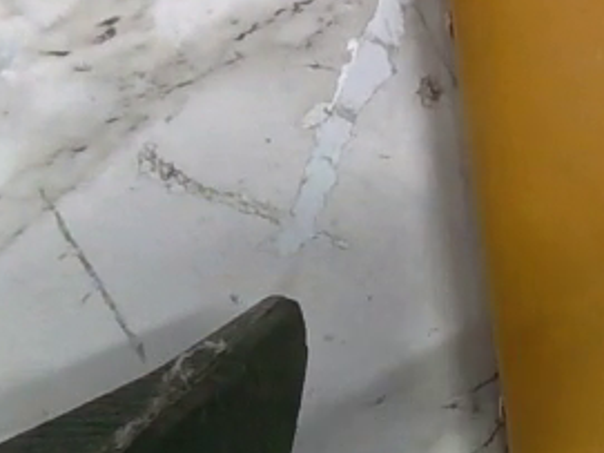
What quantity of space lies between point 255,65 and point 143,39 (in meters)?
0.018

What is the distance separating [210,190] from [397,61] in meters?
0.039

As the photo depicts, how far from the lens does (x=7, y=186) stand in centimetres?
16.5

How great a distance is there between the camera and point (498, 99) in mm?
163

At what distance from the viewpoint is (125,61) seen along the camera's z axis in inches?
6.50

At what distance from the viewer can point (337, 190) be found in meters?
0.175

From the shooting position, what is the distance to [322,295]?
177mm

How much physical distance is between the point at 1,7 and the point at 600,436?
4.86 inches

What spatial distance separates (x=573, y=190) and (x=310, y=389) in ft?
0.195

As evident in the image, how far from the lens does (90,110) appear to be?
0.165 m

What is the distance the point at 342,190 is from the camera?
0.574ft

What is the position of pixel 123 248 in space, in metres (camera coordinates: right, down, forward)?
(-0.028, 0.003, 0.170)

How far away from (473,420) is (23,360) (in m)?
0.080

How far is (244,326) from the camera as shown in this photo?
0.134m

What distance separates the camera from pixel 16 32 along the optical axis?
0.162 meters

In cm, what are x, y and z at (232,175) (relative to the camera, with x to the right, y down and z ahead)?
(-1.1, -0.9, 17.1)

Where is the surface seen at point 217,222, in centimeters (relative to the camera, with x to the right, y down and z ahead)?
(-1.3, -0.1, 17.2)

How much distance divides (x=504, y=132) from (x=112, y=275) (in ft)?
0.226
